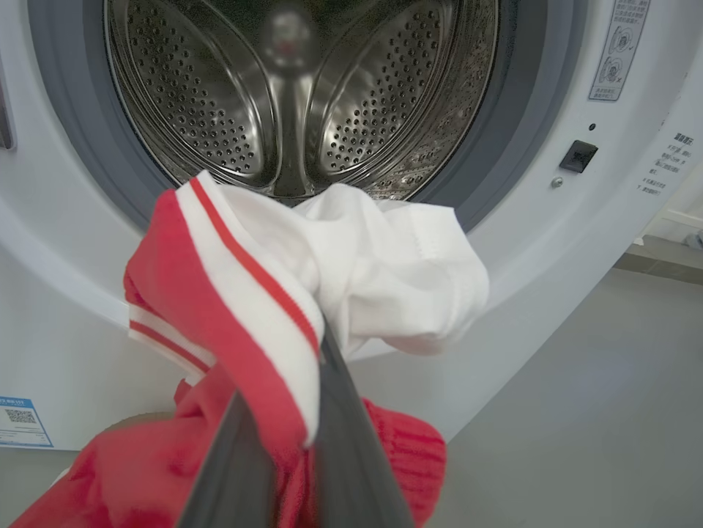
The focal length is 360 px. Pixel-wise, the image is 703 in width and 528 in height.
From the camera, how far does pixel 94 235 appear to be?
23.2cm

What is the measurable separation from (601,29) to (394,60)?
1.022 ft

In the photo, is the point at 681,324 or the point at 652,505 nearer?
the point at 652,505

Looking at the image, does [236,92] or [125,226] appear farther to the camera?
[236,92]

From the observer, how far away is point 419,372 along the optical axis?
400mm

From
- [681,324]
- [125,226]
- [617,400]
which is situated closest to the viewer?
[125,226]

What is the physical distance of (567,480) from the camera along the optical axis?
0.609m

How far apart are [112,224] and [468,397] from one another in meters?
0.422

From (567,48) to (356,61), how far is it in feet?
1.032

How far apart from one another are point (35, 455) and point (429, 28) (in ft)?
2.342

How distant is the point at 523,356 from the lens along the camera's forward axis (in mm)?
418

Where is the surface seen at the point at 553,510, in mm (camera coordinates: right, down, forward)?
(290, 357, 559)

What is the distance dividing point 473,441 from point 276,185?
0.516 m

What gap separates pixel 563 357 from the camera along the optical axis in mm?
864

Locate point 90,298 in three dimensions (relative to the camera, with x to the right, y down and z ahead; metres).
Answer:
(-0.199, 0.027, 0.252)

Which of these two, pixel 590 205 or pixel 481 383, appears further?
pixel 481 383

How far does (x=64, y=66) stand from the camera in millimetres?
165

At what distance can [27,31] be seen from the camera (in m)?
0.151

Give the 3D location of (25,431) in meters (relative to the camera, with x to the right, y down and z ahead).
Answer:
(-0.348, 0.181, 0.340)

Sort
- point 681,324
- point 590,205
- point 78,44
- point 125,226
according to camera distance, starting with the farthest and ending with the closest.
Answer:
point 681,324 → point 590,205 → point 125,226 → point 78,44

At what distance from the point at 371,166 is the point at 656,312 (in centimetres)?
110.2

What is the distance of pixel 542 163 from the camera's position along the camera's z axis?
0.283m

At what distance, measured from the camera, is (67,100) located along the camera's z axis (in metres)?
0.175
